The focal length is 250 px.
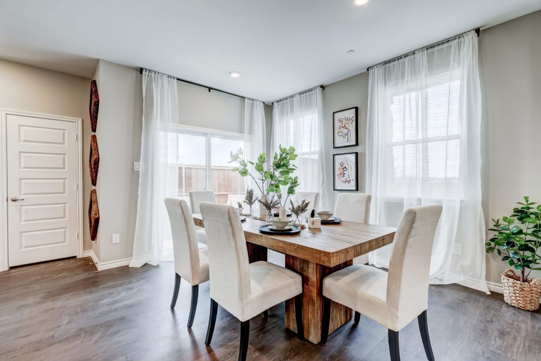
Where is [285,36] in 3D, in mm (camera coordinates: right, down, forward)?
(156, -1506, 2633)

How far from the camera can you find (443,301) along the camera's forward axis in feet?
7.64

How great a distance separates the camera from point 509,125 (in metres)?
2.42

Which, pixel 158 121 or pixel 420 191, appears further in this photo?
pixel 158 121

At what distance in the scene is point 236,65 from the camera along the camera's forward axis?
10.8 feet

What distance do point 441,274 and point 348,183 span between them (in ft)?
5.12

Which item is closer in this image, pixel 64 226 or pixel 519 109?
pixel 519 109

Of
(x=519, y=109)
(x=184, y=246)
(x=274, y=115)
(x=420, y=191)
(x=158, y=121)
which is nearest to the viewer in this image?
(x=184, y=246)

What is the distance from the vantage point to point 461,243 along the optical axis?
8.71ft

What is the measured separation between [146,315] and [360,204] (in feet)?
7.13

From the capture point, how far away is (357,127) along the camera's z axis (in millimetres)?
3639

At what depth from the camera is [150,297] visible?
2.44 metres

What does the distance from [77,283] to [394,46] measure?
4.40 meters

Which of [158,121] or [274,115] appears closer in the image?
[158,121]

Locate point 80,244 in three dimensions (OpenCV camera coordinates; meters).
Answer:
(-2.76, 0.94, 3.65)

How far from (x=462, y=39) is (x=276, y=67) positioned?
207cm

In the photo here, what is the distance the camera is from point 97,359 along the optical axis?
1.60 m

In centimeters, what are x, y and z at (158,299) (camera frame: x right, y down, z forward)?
(-107, 113, 241)

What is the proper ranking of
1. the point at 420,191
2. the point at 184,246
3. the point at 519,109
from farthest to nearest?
the point at 420,191 → the point at 519,109 → the point at 184,246

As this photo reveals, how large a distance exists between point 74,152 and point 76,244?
4.35 feet

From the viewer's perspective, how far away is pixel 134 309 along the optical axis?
2209mm

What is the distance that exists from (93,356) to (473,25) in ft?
13.8

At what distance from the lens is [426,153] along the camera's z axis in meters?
2.89
